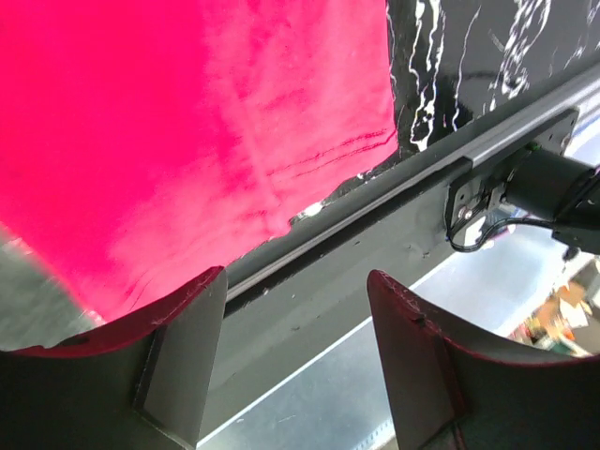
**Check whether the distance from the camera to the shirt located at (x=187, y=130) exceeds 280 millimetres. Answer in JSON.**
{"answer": false}

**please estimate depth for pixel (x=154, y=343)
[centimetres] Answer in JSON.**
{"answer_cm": 7.8}

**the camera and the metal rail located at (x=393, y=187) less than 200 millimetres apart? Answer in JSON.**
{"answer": false}

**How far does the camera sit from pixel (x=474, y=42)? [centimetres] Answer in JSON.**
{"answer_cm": 25.8}

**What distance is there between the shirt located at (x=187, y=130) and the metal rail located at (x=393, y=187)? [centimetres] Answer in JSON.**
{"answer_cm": 18.3}

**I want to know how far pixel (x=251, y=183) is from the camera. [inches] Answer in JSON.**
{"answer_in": 7.6}

